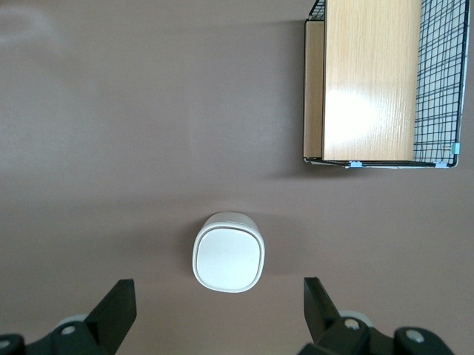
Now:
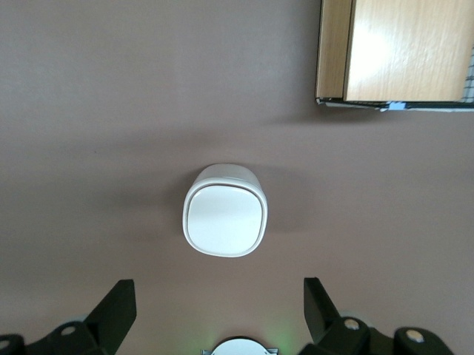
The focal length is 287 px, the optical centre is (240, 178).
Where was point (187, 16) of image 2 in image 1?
[200, 96]
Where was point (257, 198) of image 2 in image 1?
[256, 239]
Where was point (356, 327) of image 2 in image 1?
on the gripper
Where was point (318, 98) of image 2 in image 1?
[305, 158]
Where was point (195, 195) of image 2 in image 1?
[203, 237]
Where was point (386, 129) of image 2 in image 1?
[364, 183]
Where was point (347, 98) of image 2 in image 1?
[324, 158]
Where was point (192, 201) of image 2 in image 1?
[200, 242]
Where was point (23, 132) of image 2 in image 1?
[60, 185]
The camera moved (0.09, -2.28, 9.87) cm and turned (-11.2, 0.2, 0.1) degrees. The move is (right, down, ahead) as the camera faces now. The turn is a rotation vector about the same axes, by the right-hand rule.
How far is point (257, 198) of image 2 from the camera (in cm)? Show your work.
In image 1: (256, 239)
Lens distortion: small
With the camera's turn undone = (256, 239) rotated by (11.2, -0.2, -0.1) degrees = (255, 182)
Disparity in y = 182 - 198 = -16 px
Pixels from centre = 182 - 178 = 4 px
Depth = (focal length × move down - pixels from centre × move ahead) / disparity = (287 × (-2.28) - 4 × 9.87) / (-16) = (-654.36 - 39.48) / (-16) = -693.84 / (-16) = 43.4 cm
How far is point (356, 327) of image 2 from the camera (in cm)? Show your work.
In image 1: it moves with the camera, so can't triangulate
Depth ≈ 9.2 cm
